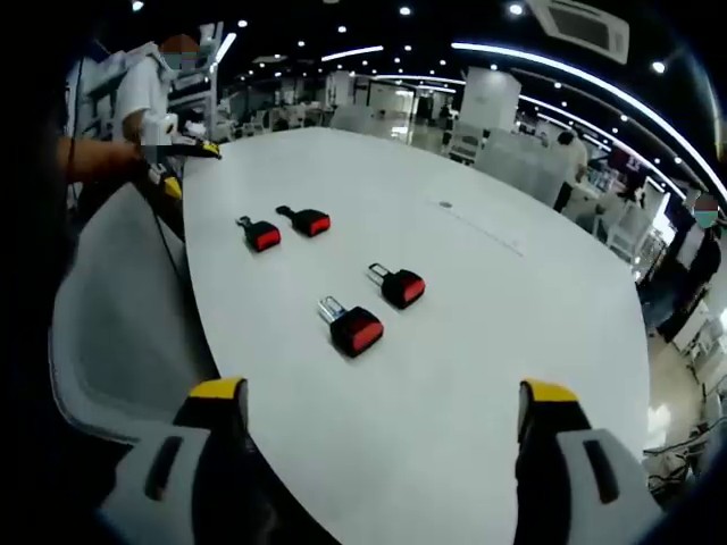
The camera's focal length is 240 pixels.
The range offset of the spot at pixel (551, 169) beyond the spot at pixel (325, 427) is 56 centimetres.
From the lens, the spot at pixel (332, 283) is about 35 centimetres away.
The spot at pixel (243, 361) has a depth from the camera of 24 centimetres.
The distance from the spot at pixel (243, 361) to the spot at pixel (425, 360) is 21 centimetres.
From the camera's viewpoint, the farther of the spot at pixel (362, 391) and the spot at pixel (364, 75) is the spot at pixel (364, 75).
